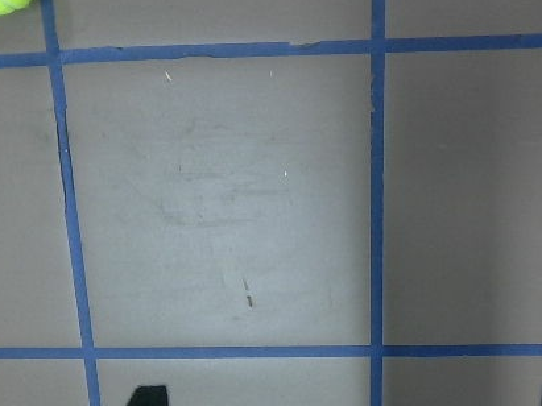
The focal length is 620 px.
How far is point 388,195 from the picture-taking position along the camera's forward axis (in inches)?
18.54

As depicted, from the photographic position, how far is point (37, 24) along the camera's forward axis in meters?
0.474

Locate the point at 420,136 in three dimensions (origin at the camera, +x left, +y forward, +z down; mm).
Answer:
(-111, 460, -50)

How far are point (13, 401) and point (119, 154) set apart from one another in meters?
0.241

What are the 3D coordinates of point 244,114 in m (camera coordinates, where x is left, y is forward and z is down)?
(0.019, 0.471, -0.066)

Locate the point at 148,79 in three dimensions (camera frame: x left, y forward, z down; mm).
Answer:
(91, 474, -91)

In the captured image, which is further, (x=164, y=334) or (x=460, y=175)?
(x=164, y=334)

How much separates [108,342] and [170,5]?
0.895ft

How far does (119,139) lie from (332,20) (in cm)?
18.3

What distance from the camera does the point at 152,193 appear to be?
491 mm

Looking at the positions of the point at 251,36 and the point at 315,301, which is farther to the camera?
the point at 315,301

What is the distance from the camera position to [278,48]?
0.459m

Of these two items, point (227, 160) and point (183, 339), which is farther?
point (183, 339)

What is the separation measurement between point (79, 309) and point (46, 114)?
15.9cm

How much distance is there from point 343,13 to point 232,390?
314 mm

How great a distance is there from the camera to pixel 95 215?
499 millimetres

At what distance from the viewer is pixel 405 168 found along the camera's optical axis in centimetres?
46.5

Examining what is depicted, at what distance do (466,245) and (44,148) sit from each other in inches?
13.22

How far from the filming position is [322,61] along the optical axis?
1.502 ft

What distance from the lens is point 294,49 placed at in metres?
0.458

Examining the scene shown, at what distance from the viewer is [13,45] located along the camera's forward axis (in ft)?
1.572
